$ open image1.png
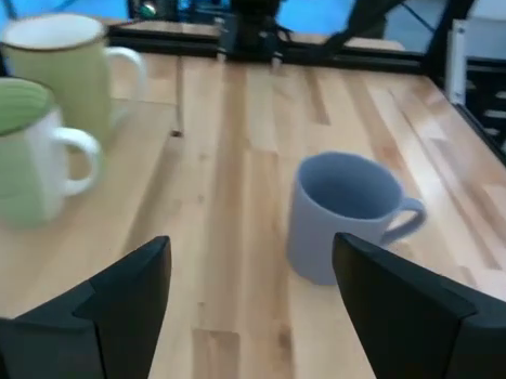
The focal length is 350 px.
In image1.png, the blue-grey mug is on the right.
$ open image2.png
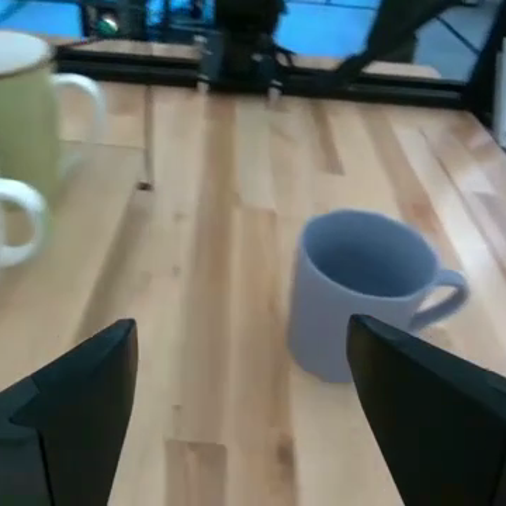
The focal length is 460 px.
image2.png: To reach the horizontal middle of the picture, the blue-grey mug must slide left.
